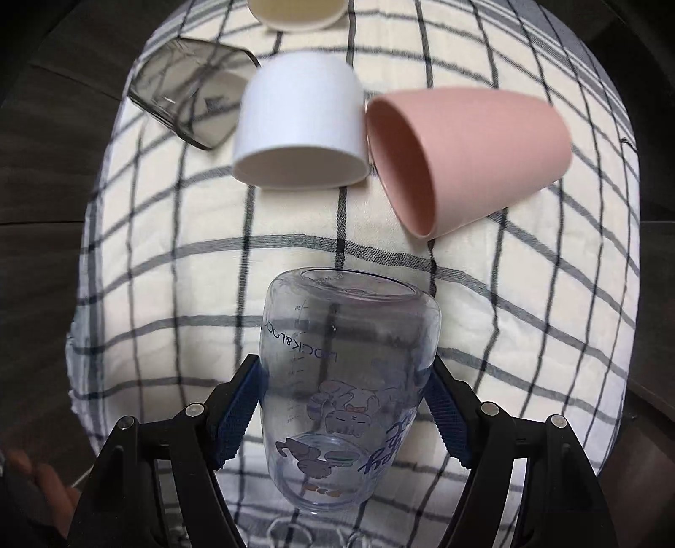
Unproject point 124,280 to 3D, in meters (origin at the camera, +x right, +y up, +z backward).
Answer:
(-0.193, 0.009, -0.172)

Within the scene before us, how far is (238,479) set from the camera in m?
0.194

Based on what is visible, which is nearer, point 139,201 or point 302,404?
point 302,404

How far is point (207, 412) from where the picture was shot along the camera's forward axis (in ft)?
0.227

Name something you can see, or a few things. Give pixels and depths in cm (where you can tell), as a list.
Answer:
- clear printed cup (346, 379)
- white cup (299, 122): 8.5 cm
- smoky square container (190, 100): 14.0 cm
- pink cup (464, 155): 7.9 cm

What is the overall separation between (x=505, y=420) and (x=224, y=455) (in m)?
0.087

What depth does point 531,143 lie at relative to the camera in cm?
8.2

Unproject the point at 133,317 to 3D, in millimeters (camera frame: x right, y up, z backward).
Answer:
(-184, -24, -176)

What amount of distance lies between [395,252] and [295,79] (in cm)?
11.1

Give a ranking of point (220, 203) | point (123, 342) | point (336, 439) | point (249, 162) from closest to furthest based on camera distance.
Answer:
point (336, 439), point (249, 162), point (220, 203), point (123, 342)

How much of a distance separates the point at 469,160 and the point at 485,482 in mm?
102

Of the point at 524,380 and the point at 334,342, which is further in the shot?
the point at 524,380

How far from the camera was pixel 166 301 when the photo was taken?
0.170 m

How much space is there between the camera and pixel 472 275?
15.2cm

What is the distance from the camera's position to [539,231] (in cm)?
14.3

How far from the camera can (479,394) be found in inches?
6.39

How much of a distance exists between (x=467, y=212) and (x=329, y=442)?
105 millimetres

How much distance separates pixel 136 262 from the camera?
16.8cm
